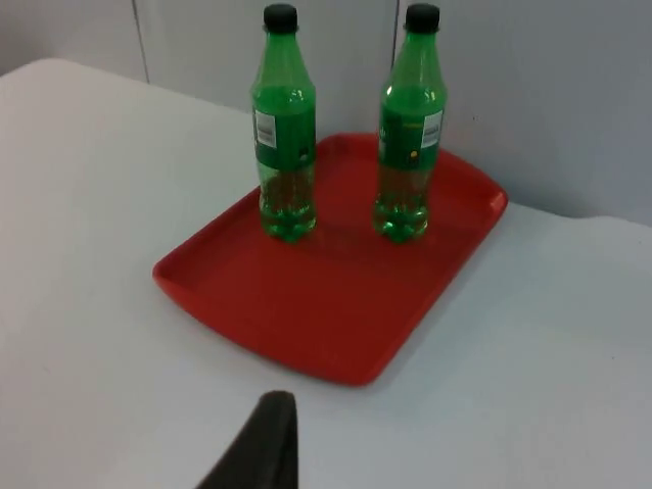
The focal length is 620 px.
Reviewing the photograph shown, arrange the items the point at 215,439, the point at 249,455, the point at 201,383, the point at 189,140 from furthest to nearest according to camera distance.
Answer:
the point at 189,140 → the point at 201,383 → the point at 215,439 → the point at 249,455

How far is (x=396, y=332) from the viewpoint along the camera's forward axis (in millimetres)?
577

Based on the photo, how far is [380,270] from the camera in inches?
25.36

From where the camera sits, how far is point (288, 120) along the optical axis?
1.901ft

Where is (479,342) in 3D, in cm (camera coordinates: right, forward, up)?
(14.2, 57.3, -9.1)

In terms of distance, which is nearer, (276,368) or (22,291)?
(276,368)

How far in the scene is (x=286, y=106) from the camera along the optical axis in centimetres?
57.4

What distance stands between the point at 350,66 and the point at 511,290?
1.125 ft

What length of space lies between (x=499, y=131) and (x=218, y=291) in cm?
37.1

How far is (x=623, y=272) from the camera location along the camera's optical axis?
650 millimetres

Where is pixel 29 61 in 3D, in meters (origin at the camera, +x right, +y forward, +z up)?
(-0.509, 1.087, 0.314)

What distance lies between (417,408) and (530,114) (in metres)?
0.366

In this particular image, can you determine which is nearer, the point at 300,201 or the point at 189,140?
the point at 300,201

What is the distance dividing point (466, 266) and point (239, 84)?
0.432 meters

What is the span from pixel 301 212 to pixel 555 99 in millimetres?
295

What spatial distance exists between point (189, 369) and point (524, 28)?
1.544 ft

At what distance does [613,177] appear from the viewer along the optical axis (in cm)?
69.4

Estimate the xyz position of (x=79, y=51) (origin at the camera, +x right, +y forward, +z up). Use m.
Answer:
(-0.393, 1.010, 0.307)

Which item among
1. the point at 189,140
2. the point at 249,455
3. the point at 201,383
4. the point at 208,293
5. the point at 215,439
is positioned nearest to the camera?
the point at 249,455

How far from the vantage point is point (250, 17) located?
0.807m

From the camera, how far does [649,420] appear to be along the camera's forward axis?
0.510 metres

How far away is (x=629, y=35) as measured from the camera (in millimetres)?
602

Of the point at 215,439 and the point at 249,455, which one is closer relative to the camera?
the point at 249,455
